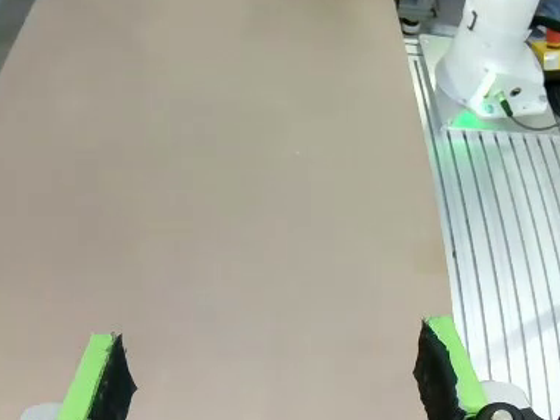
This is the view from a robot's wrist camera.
> Relative to the camera, is the point at (x=367, y=87) nearer than the point at (x=168, y=348)? Reply YES or NO.
NO
> What's the spatial distance between the point at (x=367, y=87) and the point at (x=168, y=348) in centimeters? No need to be exact. Leave out the unit.
44
> Please tell me whether the point at (x=413, y=176) or the point at (x=335, y=320) is farther from the camera.
point at (x=413, y=176)
> Am I right that the point at (x=510, y=34) is closer to the camera than the point at (x=376, y=199), or not? Reply YES or NO.
NO
> Determine whether the point at (x=410, y=102) is located at a distance greater than 120 cm from the camera. Reply YES or NO.
NO
> What distance is there between the point at (x=410, y=102) and the point at (x=510, y=34) in centimeters? No need to be exact. Leave out the unit.
24
> Not the pixel distance, the real one: how far is the point at (x=376, y=199) from the point at (x=335, y=320) in centimeters? No need to be exact. Leave out the unit.
16
